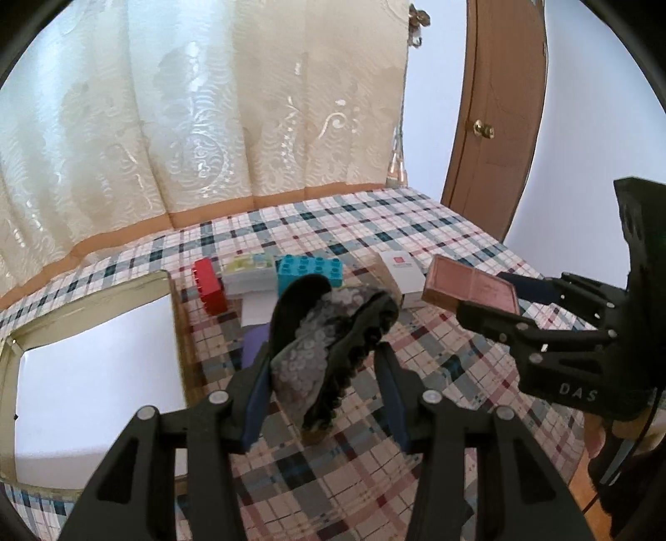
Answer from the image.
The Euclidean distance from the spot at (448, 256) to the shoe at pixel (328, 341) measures 33 cm.
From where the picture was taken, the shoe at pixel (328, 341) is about 10 cm away.
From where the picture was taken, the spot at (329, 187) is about 47 cm away.
